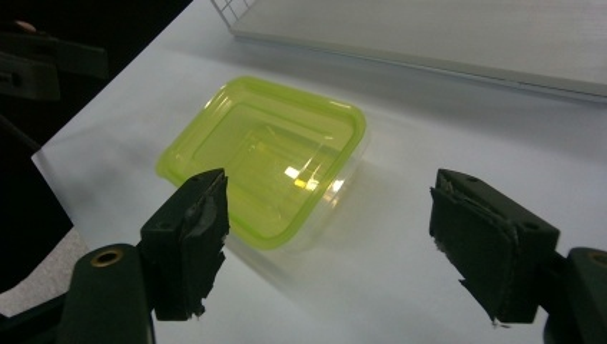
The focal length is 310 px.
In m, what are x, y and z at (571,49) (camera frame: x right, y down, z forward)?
(0.177, -0.080, 0.203)

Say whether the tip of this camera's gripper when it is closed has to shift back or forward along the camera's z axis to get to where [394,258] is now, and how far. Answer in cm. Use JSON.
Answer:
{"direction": "forward", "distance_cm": 8.2}

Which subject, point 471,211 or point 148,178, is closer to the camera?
point 471,211

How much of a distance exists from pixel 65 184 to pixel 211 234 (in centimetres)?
41.3

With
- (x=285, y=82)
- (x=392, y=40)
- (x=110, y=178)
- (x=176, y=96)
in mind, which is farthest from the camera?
(x=176, y=96)

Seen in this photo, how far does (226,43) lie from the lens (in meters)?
0.413

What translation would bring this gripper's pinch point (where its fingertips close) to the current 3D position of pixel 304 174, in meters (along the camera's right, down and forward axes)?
(-0.008, -0.005, 0.138)

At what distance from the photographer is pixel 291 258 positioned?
0.222m

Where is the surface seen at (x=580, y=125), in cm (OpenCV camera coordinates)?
(17.2, -2.9, 19.2)

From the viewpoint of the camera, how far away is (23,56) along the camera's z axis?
245mm

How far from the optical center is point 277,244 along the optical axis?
0.178 metres

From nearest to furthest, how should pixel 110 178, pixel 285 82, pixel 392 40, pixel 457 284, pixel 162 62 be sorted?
1. pixel 457 284
2. pixel 392 40
3. pixel 285 82
4. pixel 110 178
5. pixel 162 62

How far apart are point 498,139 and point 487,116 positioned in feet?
0.068

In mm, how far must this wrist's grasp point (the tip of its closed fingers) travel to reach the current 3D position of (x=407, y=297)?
109

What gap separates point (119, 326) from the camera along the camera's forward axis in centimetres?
4.9

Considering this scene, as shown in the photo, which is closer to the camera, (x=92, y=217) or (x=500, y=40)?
(x=500, y=40)

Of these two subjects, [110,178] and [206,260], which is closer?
[206,260]

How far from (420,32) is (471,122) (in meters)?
0.098

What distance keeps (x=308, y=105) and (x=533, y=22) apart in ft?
0.577

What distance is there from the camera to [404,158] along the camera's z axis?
8.96 inches

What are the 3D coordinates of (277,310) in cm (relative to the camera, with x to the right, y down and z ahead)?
(-1.7, 9.2, 20.6)

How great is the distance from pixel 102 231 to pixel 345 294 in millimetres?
261

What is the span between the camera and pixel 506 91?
0.223 meters

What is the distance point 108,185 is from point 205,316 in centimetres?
21.7

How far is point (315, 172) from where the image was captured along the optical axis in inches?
9.65

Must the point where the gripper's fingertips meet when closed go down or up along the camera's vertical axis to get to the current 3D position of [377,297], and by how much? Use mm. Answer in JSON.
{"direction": "down", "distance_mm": 69}

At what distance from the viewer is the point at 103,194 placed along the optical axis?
1.141 feet
